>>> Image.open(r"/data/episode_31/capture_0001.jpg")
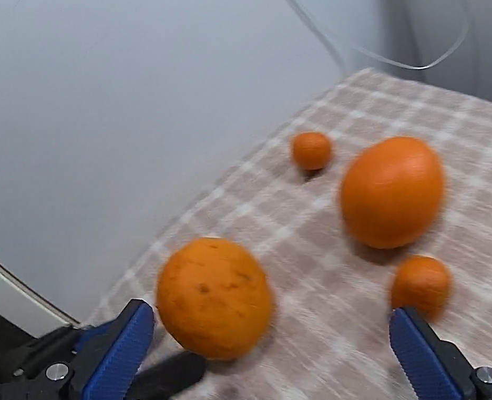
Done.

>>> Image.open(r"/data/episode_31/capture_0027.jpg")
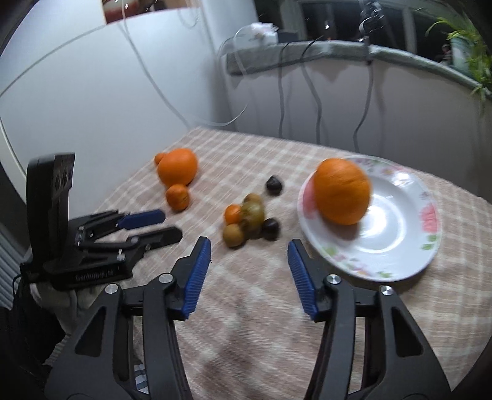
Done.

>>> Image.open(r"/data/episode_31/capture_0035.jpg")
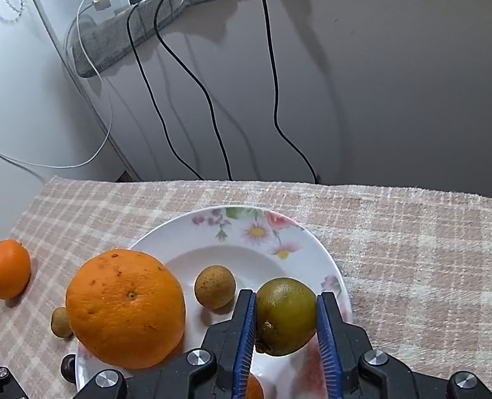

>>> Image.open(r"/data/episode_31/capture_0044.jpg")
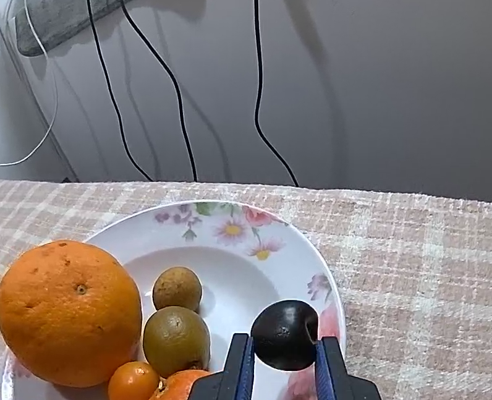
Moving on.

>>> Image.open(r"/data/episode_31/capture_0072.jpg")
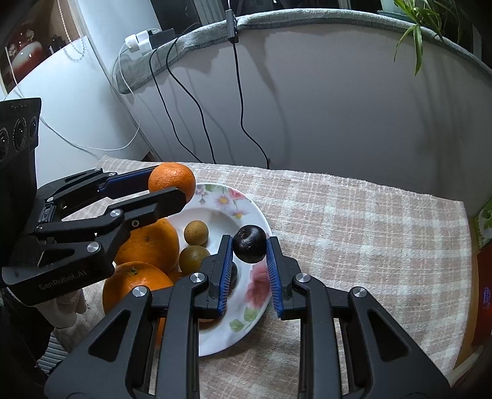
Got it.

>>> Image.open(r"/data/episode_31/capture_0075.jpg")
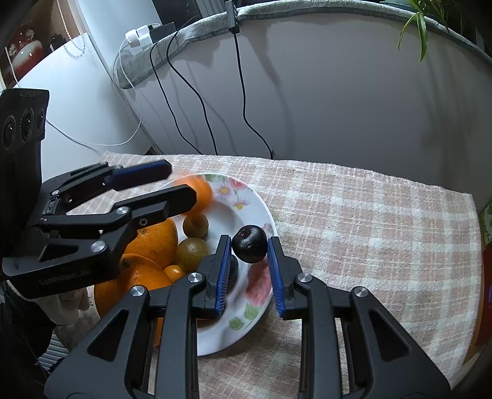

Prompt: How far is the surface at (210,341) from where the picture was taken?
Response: Roughly 10.3 cm.

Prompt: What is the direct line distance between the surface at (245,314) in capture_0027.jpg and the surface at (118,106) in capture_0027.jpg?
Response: Roughly 47.6 cm.

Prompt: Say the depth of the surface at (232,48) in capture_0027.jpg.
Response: Roughly 50.6 cm.

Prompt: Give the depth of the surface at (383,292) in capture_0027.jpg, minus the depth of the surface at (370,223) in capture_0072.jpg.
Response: -10.6 cm.

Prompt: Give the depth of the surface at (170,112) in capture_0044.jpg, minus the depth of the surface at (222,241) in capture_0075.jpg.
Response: 39.5 cm.

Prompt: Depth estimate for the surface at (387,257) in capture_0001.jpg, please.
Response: Roughly 19.3 cm.

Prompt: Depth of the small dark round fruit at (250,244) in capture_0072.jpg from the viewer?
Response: Roughly 11.7 cm.

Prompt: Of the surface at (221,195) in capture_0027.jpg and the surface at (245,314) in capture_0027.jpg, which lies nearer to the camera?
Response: The surface at (245,314) in capture_0027.jpg.

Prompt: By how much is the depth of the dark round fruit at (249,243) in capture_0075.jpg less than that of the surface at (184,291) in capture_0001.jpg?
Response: 4.2 cm.

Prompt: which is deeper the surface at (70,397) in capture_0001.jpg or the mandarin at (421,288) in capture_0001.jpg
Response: The mandarin at (421,288) in capture_0001.jpg.

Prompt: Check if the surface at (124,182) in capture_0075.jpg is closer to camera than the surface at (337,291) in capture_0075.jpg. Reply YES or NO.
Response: NO.

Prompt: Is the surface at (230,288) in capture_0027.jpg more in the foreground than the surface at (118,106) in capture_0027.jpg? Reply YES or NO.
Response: YES.

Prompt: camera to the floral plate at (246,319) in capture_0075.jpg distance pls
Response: Roughly 10.8 cm.

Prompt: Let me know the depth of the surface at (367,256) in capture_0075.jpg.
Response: Roughly 13.5 cm.

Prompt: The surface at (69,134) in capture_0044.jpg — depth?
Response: Roughly 61.2 cm.

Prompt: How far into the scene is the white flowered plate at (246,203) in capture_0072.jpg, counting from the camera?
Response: Roughly 18.0 cm.

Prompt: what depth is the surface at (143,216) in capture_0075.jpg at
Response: Roughly 9.1 cm.

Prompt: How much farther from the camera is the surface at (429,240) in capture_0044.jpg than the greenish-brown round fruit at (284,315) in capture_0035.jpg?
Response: 9.0 cm.

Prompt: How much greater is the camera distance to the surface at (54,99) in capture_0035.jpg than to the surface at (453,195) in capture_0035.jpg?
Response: Roughly 31.3 cm.

